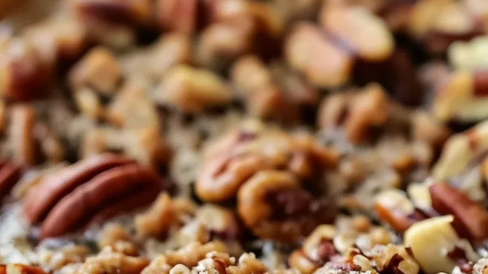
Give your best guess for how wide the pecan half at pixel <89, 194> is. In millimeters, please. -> 15 millimeters
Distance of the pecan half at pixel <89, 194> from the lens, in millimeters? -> 374 millimeters
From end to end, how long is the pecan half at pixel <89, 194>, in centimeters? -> 3.2 centimeters
